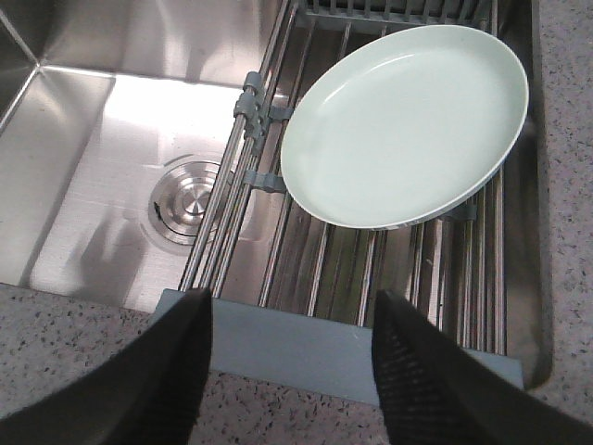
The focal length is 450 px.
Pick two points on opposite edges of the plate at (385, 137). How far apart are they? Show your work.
Physical size ~ 17.2 cm
Opposite edges: (287, 187), (523, 69)
Size in pixels = sqrt((523 - 287)**2 + (187 - 69)**2) = 264 px
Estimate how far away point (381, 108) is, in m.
0.353
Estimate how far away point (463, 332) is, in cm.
28.0
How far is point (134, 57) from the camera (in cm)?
58.9
